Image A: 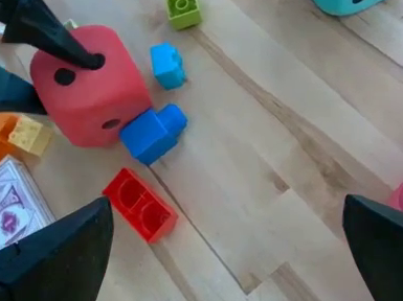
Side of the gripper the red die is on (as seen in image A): left
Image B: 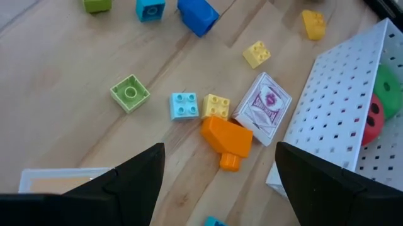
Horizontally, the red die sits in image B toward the right.
